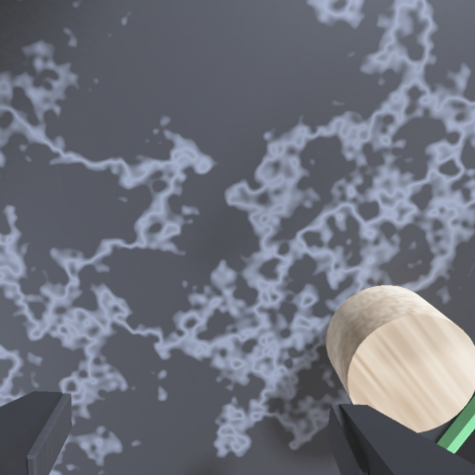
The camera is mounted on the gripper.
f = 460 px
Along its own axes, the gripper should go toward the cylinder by 2.3 inches right and 0.3 inches up.
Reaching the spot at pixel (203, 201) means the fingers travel 0.0 inches right, 2.0 inches up and 1.6 inches forward.
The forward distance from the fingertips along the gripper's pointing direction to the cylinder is 0.6 inches.
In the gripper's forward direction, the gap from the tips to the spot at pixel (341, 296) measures 1.6 inches.
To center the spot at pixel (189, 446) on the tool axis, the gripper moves 0.2 inches left and 1.6 inches down.
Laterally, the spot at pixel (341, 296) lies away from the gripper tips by 1.9 inches right.
